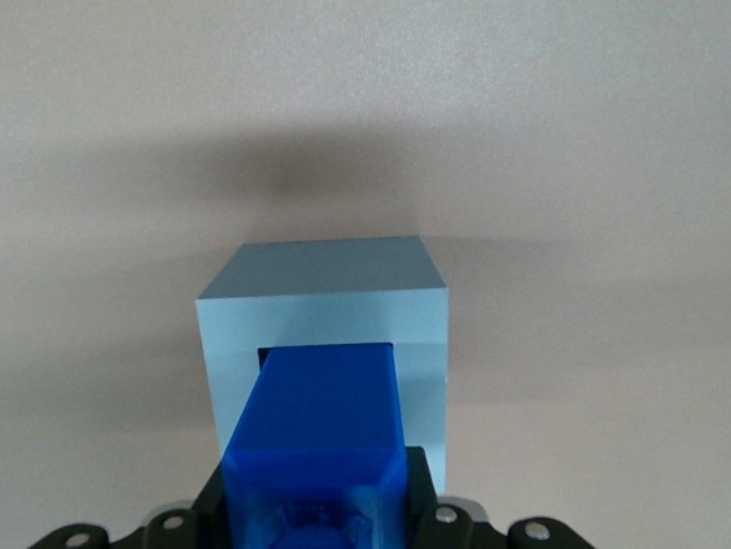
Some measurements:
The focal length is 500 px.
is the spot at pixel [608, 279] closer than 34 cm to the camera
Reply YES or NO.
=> YES
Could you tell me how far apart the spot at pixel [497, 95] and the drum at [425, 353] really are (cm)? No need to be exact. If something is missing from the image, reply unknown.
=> unknown
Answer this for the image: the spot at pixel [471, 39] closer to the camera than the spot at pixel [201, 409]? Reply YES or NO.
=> YES
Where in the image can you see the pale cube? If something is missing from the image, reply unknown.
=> [324, 316]
